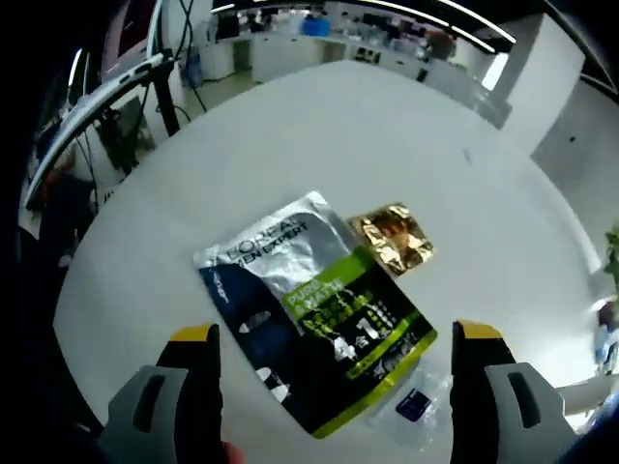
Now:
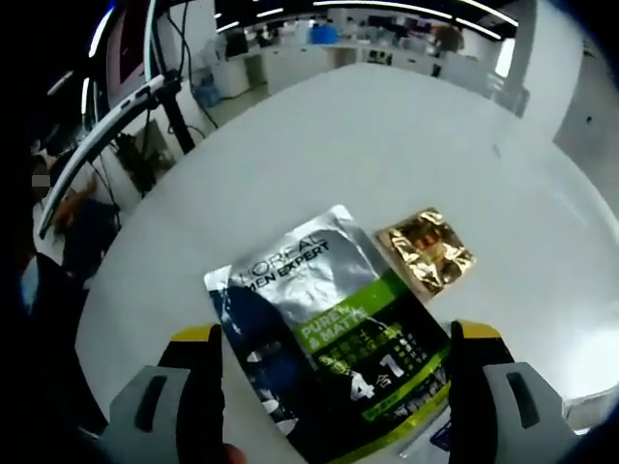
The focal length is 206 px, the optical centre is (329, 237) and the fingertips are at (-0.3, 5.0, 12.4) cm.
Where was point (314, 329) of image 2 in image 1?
[298, 298]
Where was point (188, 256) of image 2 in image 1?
[173, 234]
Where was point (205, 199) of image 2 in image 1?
[192, 180]
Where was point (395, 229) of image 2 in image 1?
[365, 218]
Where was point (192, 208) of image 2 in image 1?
[180, 188]
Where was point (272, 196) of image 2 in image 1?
[256, 181]
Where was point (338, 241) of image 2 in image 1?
[315, 222]
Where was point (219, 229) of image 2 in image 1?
[205, 210]
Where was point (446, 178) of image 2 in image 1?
[415, 178]
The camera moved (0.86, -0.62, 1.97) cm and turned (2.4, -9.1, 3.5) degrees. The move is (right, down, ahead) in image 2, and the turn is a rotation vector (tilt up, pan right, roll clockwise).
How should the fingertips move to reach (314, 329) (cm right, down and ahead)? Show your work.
Match in image 1: (298, 298)
Lens distortion: too large to triangulate
Depth: about 11.1 cm
Right of the camera: about -0.9 cm
Down from the camera: about 5.4 cm
Offset = (right, down, depth) - fingertips = (-0.9, 5.4, 11.1) - (-0.3, 5.0, 12.4) = (-0.6, 0.4, -1.3) cm
Between the fingers? yes
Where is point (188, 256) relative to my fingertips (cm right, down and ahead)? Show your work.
Match in image 1: (173, 234)
Lens distortion: too large to triangulate
Depth: about 14.2 cm
Right of the camera: about -11.8 cm
Down from the camera: about 1.6 cm
Offset = (right, down, depth) - fingertips = (-11.8, 1.6, 14.2) - (-0.3, 5.0, 12.4) = (-11.5, -3.4, 1.8) cm
Between the fingers? no
